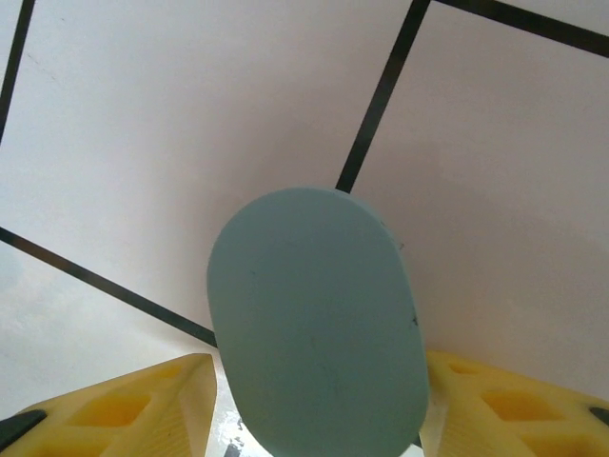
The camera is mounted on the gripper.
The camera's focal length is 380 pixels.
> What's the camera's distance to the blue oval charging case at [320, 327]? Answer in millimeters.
I'd estimate 75 mm.
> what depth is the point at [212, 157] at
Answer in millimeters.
Close to 98 mm.
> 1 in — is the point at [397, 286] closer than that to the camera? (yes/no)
No
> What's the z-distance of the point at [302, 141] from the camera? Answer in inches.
That's 4 in.
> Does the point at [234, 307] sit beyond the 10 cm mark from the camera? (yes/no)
No
